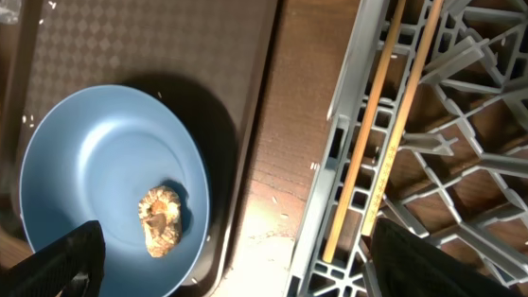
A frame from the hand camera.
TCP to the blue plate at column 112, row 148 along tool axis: 21.3 cm
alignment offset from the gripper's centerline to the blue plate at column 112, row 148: left: 13.5 cm, down: 7.7 cm
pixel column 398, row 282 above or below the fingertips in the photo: below
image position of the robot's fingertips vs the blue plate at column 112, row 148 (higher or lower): lower
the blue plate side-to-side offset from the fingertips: left: 13.5 cm
